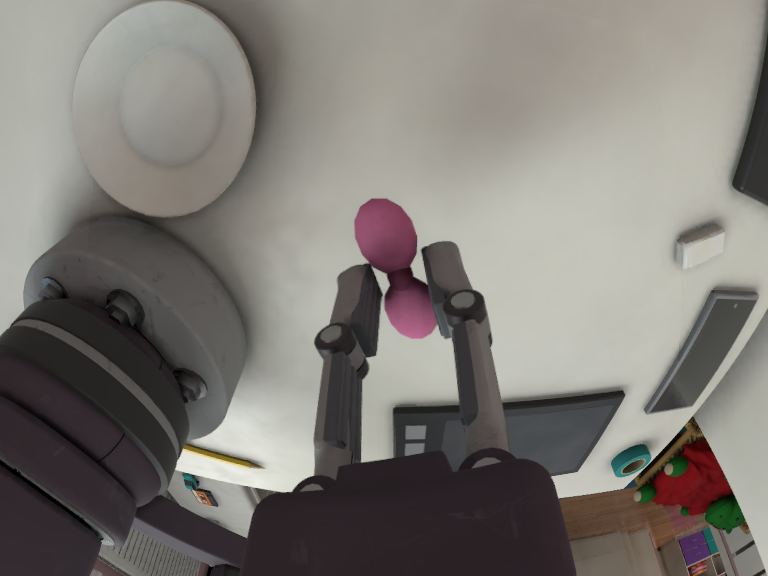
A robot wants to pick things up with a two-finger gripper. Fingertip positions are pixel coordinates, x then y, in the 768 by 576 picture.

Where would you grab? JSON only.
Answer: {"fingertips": [[695, 267], [697, 215]]}

